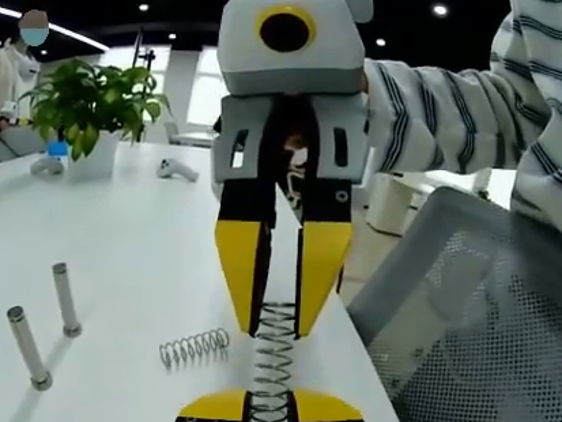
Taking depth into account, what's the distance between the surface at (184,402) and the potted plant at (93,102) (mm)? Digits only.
679
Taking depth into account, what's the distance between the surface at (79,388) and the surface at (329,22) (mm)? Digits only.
250
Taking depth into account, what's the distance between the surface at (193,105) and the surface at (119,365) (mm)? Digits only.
5309
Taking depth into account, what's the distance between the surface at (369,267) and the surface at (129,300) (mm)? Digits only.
2564
